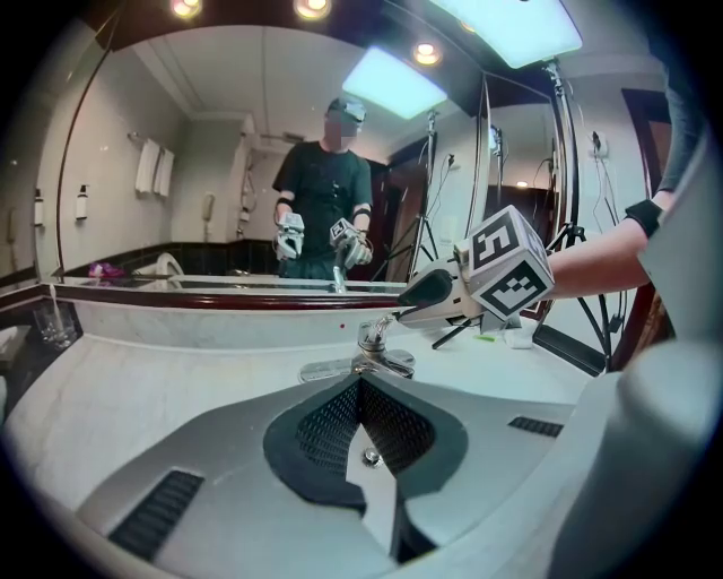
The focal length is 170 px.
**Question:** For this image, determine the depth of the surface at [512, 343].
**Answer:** 49.7 cm.

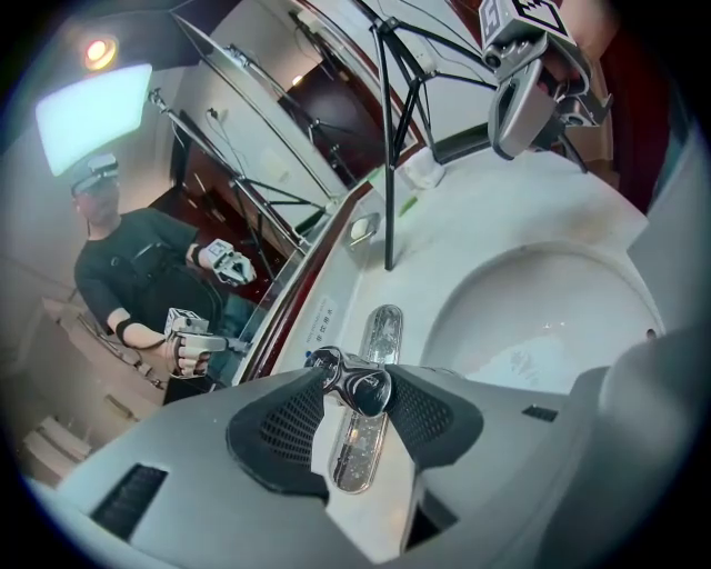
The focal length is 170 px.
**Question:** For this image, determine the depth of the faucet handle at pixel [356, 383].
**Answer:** 10.2 cm.

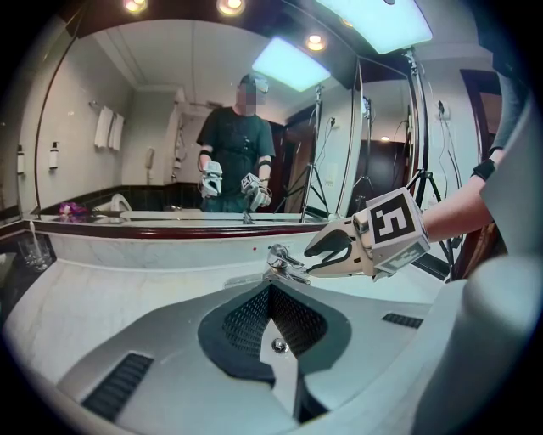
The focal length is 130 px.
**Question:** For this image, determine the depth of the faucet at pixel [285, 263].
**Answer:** 29.5 cm.

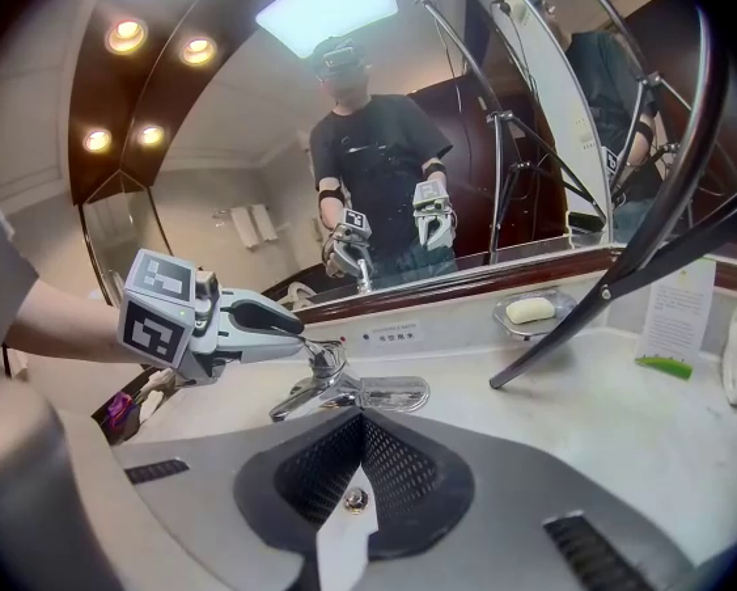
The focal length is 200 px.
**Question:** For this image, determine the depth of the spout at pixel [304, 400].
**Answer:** 22.8 cm.

